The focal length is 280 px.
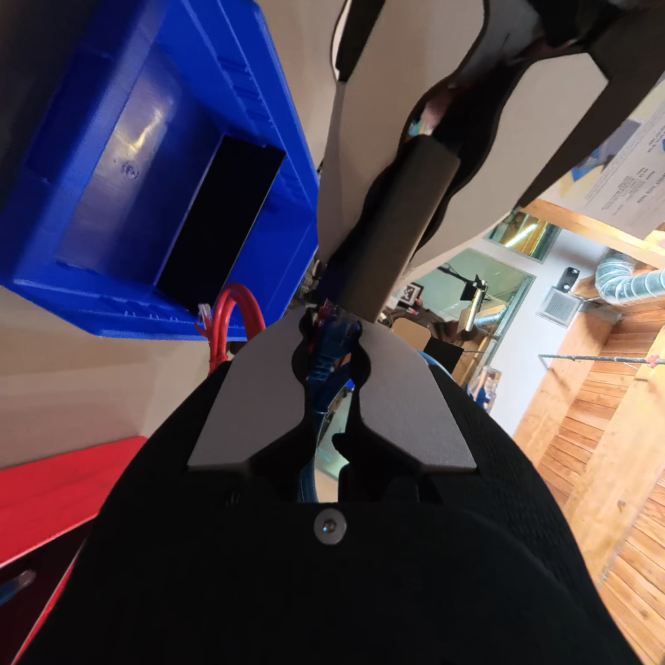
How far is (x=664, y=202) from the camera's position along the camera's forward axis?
0.46m

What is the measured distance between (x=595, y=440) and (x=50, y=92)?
4.20 metres

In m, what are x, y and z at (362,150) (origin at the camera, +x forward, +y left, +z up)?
(0.089, -0.009, 0.058)

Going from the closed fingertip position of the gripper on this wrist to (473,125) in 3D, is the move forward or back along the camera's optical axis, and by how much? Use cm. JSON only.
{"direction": "back", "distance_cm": 4.8}

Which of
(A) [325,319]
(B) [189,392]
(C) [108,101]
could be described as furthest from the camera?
(B) [189,392]

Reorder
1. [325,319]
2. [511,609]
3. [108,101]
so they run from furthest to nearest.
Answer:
[108,101] → [325,319] → [511,609]

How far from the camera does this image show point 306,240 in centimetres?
42.9

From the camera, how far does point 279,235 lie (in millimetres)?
433

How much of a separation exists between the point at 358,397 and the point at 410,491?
0.03 m

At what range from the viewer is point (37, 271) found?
0.17 metres

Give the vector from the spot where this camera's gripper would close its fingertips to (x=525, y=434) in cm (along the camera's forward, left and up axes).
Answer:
(336.2, -242.8, -129.4)

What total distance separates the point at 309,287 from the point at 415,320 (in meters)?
2.06

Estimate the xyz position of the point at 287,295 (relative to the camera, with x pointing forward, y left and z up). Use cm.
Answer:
(43.3, 7.0, 5.7)

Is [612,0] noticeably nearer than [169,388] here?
Yes

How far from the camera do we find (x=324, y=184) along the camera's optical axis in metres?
0.10

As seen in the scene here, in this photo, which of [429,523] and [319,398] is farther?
[319,398]

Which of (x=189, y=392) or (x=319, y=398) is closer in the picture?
(x=319, y=398)

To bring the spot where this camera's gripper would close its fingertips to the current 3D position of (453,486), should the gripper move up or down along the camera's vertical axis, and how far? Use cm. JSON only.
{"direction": "down", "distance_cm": 4.1}

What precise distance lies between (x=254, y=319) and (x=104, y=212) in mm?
190

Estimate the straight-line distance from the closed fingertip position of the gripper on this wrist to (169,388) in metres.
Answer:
0.40

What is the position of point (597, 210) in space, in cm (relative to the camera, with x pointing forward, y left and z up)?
(51.5, -48.9, 22.6)

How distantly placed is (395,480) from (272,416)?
3.5cm

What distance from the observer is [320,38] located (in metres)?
0.37

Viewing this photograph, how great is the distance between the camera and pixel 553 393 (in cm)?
348.5

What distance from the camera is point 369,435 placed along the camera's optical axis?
0.231 feet

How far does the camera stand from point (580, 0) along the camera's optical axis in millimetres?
76

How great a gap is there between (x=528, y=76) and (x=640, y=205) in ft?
2.08
